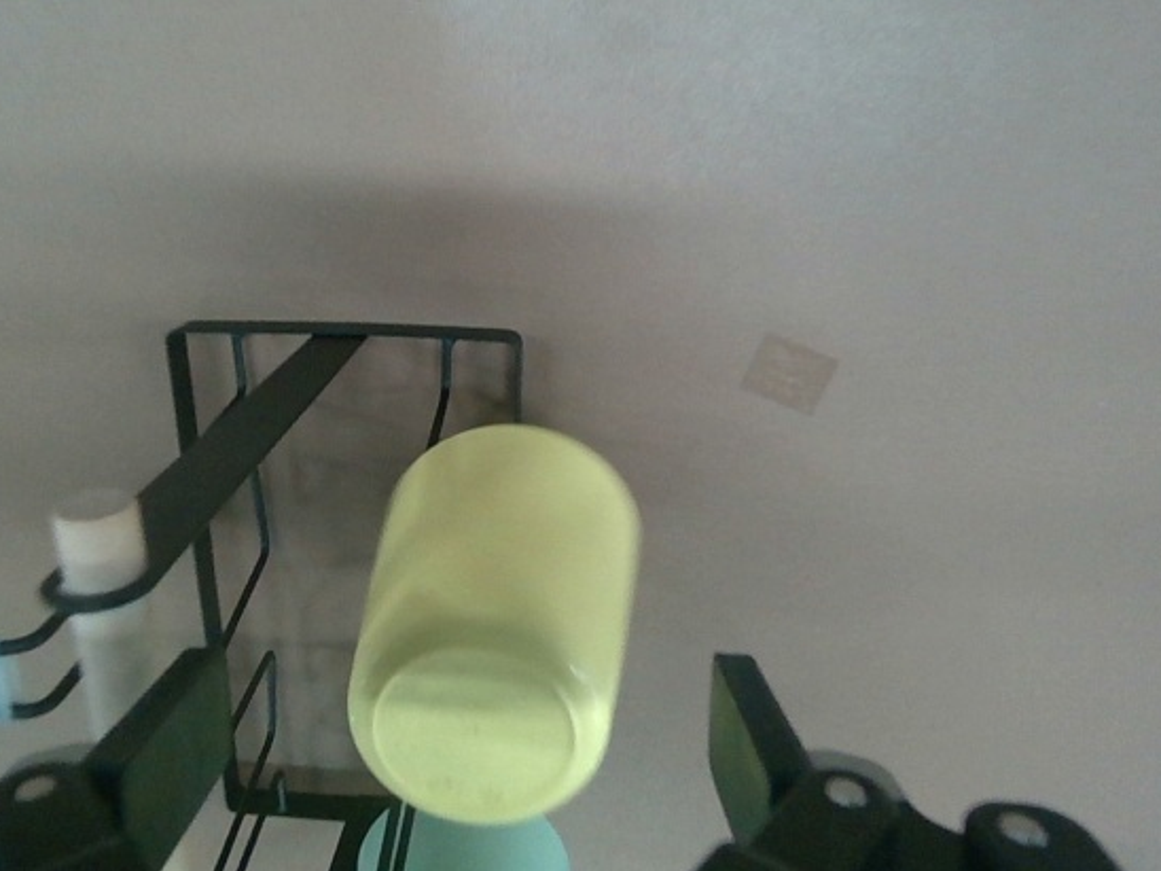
What's your best estimate of how long the yellow cup is?
A) 0.8 inches B) 4.1 inches C) 0.4 inches D) 1.9 inches
B
How far is the yellow cup from where the picture was taken?
A) 14.3 inches B) 3.4 inches C) 7.0 inches
C
The yellow cup width?
A) 1.6 inches B) 2.5 inches
B
